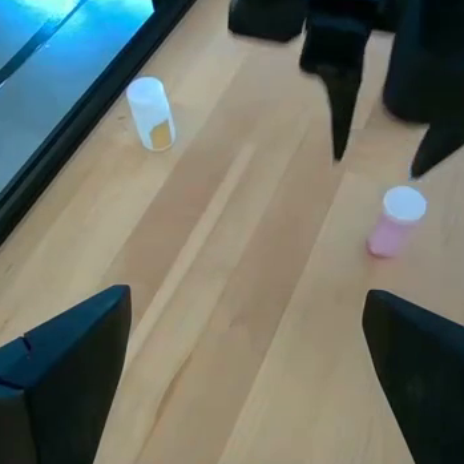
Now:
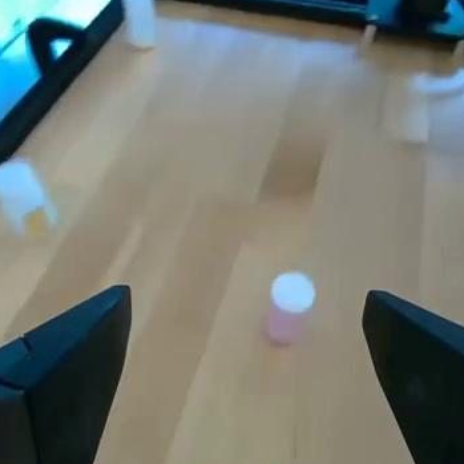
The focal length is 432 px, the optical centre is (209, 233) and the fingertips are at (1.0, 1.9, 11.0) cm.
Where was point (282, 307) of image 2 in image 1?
[393, 217]
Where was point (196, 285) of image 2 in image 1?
[301, 203]
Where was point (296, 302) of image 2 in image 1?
[409, 212]
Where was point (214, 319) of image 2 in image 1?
[318, 233]
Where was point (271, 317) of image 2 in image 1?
[377, 230]
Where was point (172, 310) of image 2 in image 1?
[278, 224]
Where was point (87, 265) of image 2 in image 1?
[202, 179]
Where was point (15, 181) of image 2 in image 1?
[148, 93]
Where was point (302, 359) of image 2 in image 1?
[403, 272]
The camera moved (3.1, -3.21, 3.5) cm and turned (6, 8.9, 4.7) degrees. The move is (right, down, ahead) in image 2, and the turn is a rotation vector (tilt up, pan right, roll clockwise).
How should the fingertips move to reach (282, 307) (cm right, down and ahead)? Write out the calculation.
Match in image 1: (393, 217)
Lens distortion: small
Without the rotation = (393, 217) rotated by (-6, -8.9, -4.7) degrees = (318, 250)
Parallax in y = 250 - 307 = -57 px
Pixels from centre = 250 - 233 = 17 px
Depth = (focal length · move down - pixels from centre · move ahead) / parallax = (432 · (-3.21) - 17 · 3.5) / (-57) = (-1386.72 - 59.5) / (-57) = -1446.22 / (-57) = 25.4 cm
Right of the camera = (x - centre x) · depth / focal length = (282 - 209) · 25.4 / 432 = 4.3 cm
Down from the camera = (y - centre y) · depth / focal length = (307 - 233) · 25.4 / 432 = 4.4 cm
From the fingertips = (right, down, depth) - fingertips = (4.3, 4.4, 25.4) - (1.0, 1.9, 11.0) = (3.3, 2.5, 14.4) cm
Between the fingers? no
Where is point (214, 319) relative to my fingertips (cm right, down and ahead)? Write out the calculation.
Match in image 1: (318, 233)
Lens distortion: small
Without the rotation = (318, 233) rotated by (-6, -8.9, -4.7) degrees = (251, 272)
Parallax in y = 272 - 319 = -47 px
Pixels from centre = 272 - 233 = 39 px
Depth = (focal length · move down - pixels from centre · move ahead) / parallax = (432 · (-3.21) - 39 · 3.5) / (-47) = (-1386.72 - 136.5) / (-47) = -1523.22 / (-47) = 32.4 cm
Right of the camera = (x - centre x) · depth / focal length = (214 - 209) · 32.4 / 432 = 0.4 cm
Down from the camera = (y - centre y) · depth / focal length = (319 - 233) · 32.4 / 432 = 6.5 cm
From the fingertips = (right, down, depth) - fingertips = (0.4, 6.5, 32.4) - (1.0, 1.9, 11.0) = (-0.6, 4.6, 21.4) cm
Between the fingers? no
